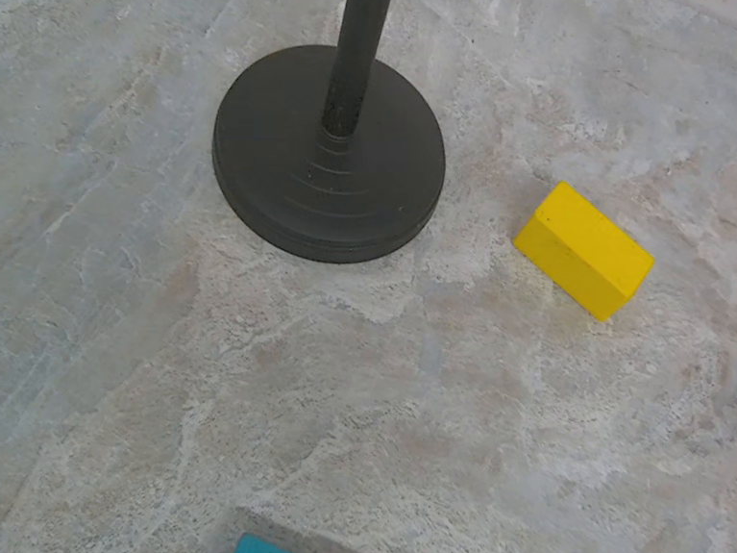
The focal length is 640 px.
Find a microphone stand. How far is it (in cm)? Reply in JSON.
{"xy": [332, 180], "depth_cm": 28.7}
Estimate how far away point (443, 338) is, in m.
0.285
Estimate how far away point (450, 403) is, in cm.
27.2
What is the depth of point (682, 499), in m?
0.279
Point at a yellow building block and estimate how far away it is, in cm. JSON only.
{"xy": [576, 243], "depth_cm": 29.3}
